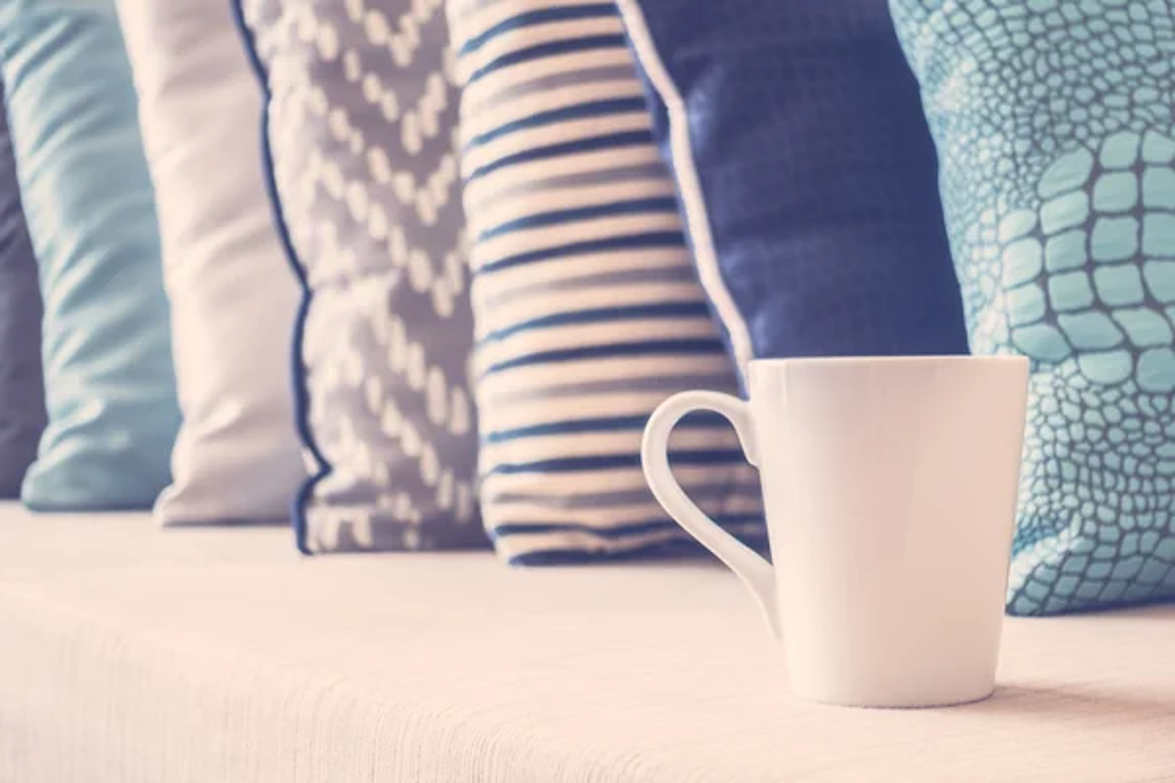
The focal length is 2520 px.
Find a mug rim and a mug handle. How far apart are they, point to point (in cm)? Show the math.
Mug rim: pixel (892, 361), depth ≈ 75.3 cm
Mug handle: pixel (690, 509), depth ≈ 80.3 cm
Difference across the image ≈ 7.5 cm
Depth difference = 80.3 - 75.3 = 5.0 cm
Distance = √(difference across the image² + depth difference²) = √(7.5² + 5.0²) = 9.0 cm
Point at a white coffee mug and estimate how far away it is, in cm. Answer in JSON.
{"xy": [874, 517], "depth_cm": 76.0}
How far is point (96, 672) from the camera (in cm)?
99.4
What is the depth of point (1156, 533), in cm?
91.9
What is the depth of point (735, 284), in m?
1.07
